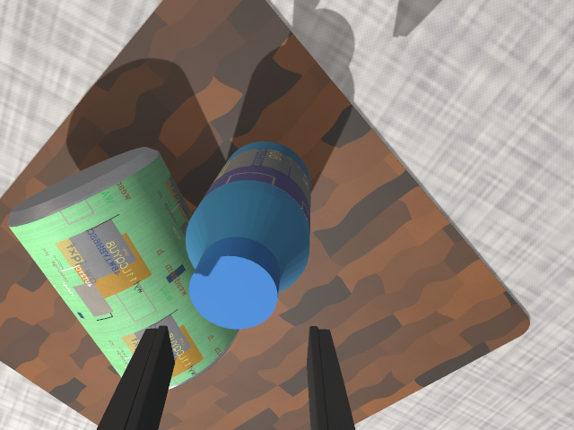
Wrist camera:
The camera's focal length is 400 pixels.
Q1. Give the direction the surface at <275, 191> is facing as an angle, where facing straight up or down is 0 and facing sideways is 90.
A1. approx. 90 deg

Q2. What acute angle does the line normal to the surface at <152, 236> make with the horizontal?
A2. approx. 38 deg

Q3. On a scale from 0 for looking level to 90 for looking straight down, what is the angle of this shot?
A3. approx. 65 deg

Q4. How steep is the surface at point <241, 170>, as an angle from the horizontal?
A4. approx. 90 deg

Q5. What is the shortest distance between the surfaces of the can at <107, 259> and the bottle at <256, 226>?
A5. approx. 0.4 in

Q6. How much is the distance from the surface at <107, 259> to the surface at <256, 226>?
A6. approx. 2.8 in

